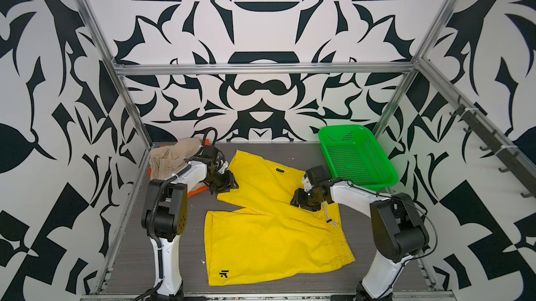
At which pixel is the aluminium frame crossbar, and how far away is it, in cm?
(214, 68), 96.4 cm
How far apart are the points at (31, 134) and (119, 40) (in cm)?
49.9
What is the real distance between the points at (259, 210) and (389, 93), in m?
0.794
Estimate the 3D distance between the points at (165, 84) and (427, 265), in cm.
128.4
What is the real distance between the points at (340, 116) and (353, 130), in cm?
10.8
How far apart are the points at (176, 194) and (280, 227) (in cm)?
49.3
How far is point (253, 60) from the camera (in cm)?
95.1
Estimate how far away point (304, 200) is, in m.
0.875
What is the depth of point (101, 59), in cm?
90.8
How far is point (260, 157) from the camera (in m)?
1.168
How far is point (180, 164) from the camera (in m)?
1.076
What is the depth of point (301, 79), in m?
1.026
